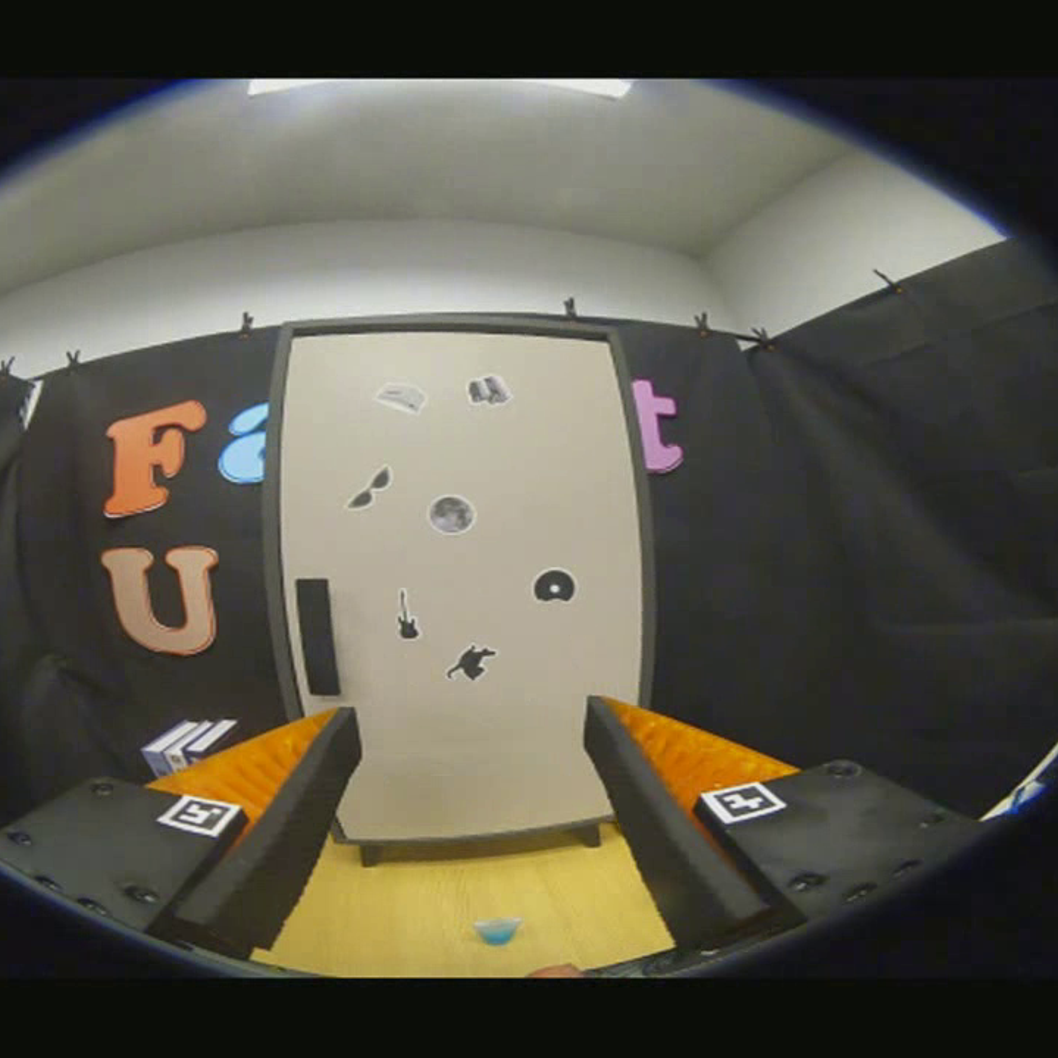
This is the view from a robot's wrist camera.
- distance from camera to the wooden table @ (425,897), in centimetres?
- That's 53.7 cm.
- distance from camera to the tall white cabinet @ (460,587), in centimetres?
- That's 48.9 cm.
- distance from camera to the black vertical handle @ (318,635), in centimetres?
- That's 45.6 cm.
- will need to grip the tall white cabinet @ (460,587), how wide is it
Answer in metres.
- Approximately 0.339 m.
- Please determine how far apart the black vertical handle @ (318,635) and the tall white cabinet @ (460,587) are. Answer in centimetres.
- Estimated: 15.5 cm.
